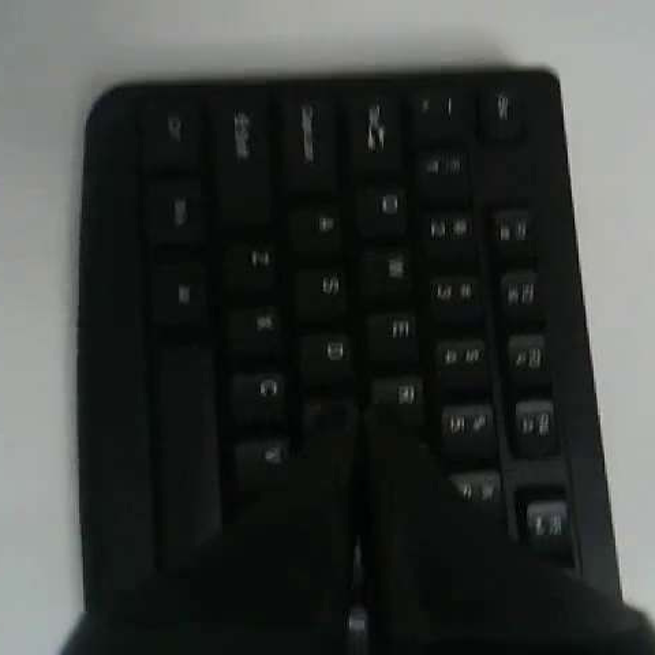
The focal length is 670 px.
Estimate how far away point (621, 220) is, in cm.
21.5
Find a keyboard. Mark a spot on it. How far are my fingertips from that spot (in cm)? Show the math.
Where the fingertips would meet: pixel (361, 489), depth ≈ 12.0 cm
Keyboard: pixel (300, 242), depth ≈ 18.7 cm
Ahead = object depth - fingertip depth = 18.7 - 12.0 = 6.7 cm
Right of the fingertips ≈ -1.6 cm
Down from the fingertips ≈ -5.0 cm
Straight-line distance = √(ahead² + right² + down²) = √(6.7² + (-1.6)² + (-5.0)²) = 8.5 cm
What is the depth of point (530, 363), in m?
0.188
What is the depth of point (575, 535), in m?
0.185
